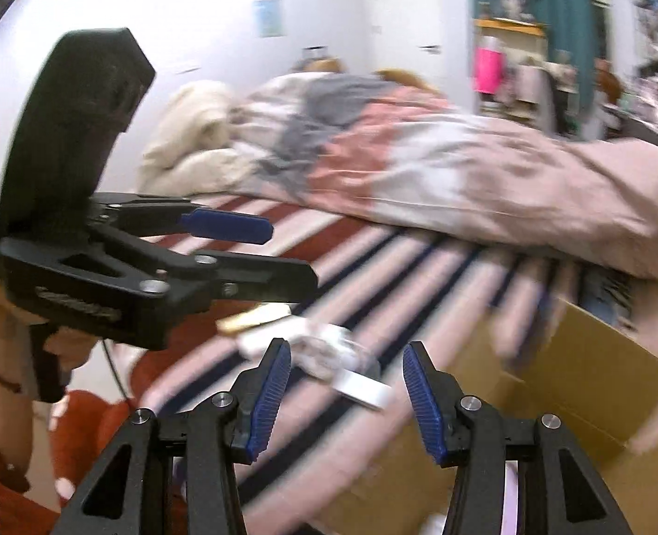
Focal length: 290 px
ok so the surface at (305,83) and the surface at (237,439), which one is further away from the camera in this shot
the surface at (305,83)
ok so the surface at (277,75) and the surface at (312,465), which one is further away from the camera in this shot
the surface at (277,75)
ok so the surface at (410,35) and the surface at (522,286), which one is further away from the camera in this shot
the surface at (410,35)
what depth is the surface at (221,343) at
34.9 centimeters
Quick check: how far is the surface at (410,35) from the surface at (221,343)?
331.6 centimeters
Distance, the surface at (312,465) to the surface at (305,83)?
80.5 centimeters
